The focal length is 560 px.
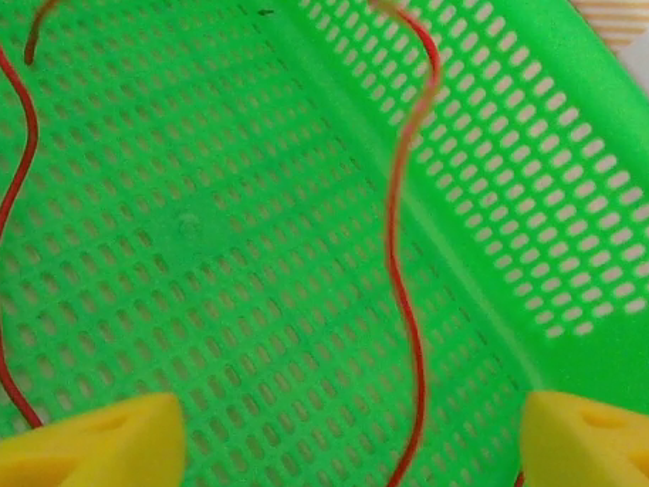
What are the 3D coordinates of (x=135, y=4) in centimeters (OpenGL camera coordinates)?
(-8.2, 10.4, -23.9)

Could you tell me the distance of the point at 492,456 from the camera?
0.221 metres

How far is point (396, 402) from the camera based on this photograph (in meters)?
0.214

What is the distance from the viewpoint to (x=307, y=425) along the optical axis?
0.653ft

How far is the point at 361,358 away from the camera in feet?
0.709

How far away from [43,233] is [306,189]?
0.100m

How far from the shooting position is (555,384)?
237mm

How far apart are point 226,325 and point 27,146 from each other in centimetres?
9.5

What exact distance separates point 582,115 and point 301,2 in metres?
0.139

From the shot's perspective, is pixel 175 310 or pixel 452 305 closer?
pixel 175 310

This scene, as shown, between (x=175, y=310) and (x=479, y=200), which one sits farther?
(x=479, y=200)

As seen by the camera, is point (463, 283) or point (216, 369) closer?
point (216, 369)

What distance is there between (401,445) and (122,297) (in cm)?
11.3

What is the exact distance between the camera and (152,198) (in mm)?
210

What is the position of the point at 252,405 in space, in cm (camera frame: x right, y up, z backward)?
(-2.4, -5.5, -19.5)

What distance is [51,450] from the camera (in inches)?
2.93

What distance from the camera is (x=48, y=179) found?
0.198 meters
